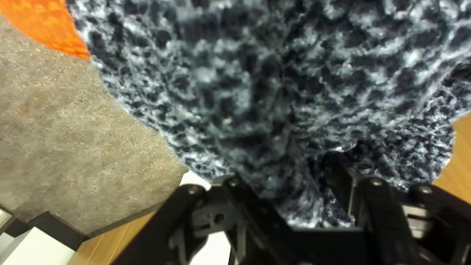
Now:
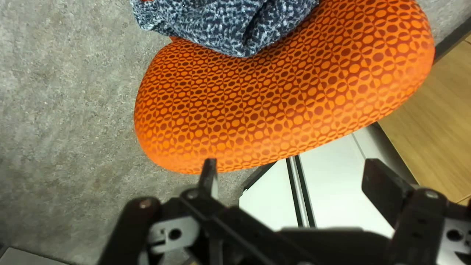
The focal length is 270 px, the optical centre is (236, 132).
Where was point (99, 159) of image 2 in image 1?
[34, 79]
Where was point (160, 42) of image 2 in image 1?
out of view
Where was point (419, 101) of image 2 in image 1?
hidden
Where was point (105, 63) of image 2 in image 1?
out of view
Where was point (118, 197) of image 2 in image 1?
[47, 131]
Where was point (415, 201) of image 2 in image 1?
on the gripper
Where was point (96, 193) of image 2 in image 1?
[22, 118]
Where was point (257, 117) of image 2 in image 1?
out of view
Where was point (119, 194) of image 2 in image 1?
[49, 127]
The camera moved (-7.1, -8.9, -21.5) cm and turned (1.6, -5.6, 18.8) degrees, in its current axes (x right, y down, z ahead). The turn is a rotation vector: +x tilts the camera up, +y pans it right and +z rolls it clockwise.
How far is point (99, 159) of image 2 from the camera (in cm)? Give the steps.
Same point in image 1: (34, 79)
Lens distortion: small
Without the rotation = (34, 79) rotated by (-1.6, 5.6, -18.8) degrees = (68, 149)
Shift in x = 68 - 99 = -31 px
Pixels from centre = 68 - 236 = -168 px
Depth = (focal length · move right - pixels from centre · move ahead) / shift = (270 · (-7.1) - (-168) · (-21.5)) / (-31) = (-1917 - 3612) / (-31) = -5529 / (-31) = 178.4 cm
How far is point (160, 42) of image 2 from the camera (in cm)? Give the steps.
Same point in image 1: out of view, so can't triangulate
Estimated depth ≈ 130.2 cm
